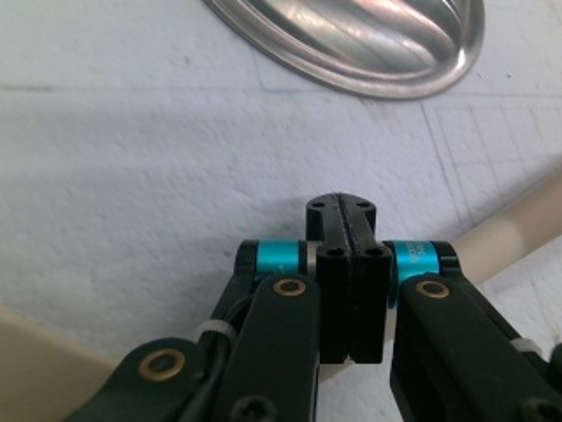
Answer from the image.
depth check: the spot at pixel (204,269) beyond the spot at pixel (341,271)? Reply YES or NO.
YES
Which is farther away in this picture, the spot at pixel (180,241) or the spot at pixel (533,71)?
Probably the spot at pixel (533,71).
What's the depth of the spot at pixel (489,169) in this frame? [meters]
Roughly 0.15 m from the viewpoint.
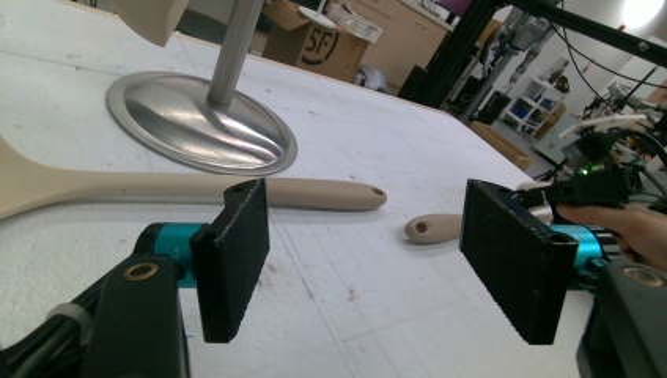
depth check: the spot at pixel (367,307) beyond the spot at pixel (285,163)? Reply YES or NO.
NO
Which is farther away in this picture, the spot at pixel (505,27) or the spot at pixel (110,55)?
Probably the spot at pixel (505,27).
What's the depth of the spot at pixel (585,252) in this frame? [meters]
Roughly 0.07 m from the viewpoint.
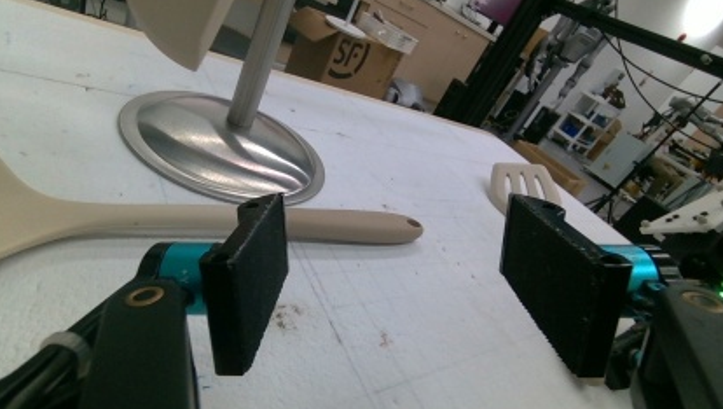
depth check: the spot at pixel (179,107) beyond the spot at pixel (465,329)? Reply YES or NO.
YES
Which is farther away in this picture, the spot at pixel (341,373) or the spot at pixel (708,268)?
Probably the spot at pixel (708,268).
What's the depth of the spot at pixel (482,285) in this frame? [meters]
Roughly 0.29 m from the viewpoint.
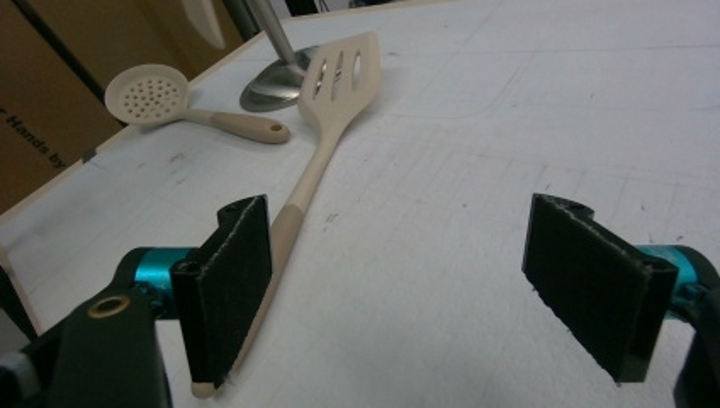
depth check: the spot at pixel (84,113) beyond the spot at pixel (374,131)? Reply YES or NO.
YES
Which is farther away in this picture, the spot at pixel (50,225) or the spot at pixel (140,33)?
Probably the spot at pixel (140,33).
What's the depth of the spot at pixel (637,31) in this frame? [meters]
Roughly 0.27 m from the viewpoint.
